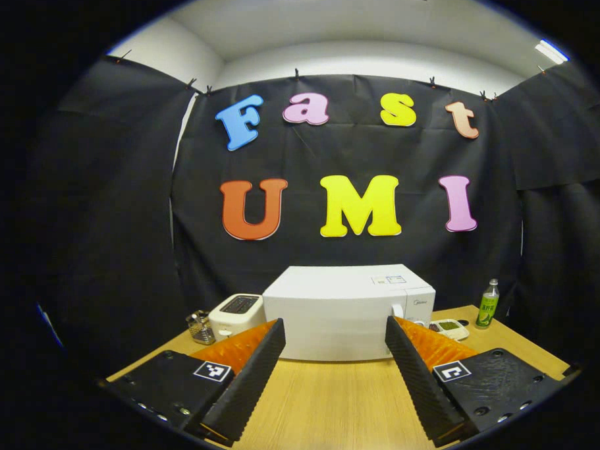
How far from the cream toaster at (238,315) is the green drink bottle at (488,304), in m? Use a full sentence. The vector from the green drink bottle at (488,304) to the cream toaster at (238,315) has a length of 0.713 m.
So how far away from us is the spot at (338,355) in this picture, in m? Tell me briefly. The spot at (338,355) is at a depth of 0.404 m.
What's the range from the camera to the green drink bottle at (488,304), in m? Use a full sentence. The estimated depth of the green drink bottle at (488,304) from the camera is 0.395 m.
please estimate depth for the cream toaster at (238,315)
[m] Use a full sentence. In camera coordinates, the cream toaster at (238,315) has a depth of 0.465 m.
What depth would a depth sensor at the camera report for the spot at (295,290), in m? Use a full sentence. By my estimate, the spot at (295,290) is 0.448 m from the camera.
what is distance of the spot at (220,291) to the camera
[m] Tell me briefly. The depth of the spot at (220,291) is 0.875 m.
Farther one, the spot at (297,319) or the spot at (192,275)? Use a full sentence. Of the spot at (297,319) and the spot at (192,275), the one with the larger depth is the spot at (192,275).
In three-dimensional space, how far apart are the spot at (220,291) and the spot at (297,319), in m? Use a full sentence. The 3D distance between the spot at (220,291) and the spot at (297,319) comes to 0.594 m.
